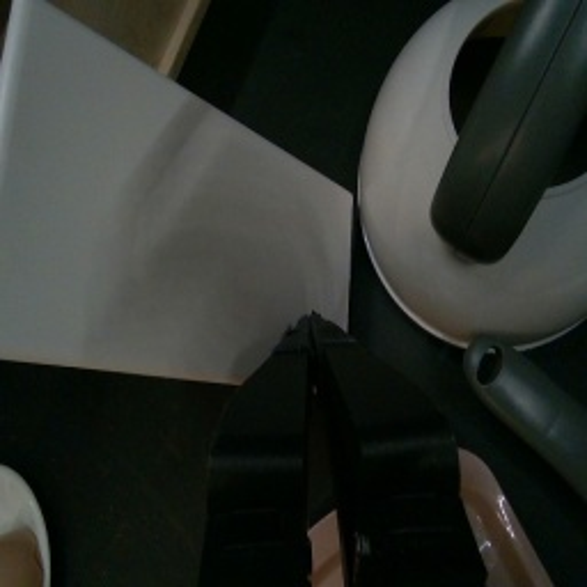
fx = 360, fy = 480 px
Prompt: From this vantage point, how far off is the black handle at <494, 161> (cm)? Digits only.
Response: 8.7

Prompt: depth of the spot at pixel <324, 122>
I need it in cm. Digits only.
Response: 20.5

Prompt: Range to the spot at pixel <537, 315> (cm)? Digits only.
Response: 14.2

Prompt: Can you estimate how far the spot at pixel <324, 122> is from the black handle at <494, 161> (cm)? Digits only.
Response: 13.2

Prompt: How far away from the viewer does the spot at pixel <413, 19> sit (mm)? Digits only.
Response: 200

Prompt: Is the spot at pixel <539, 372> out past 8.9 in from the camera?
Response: no

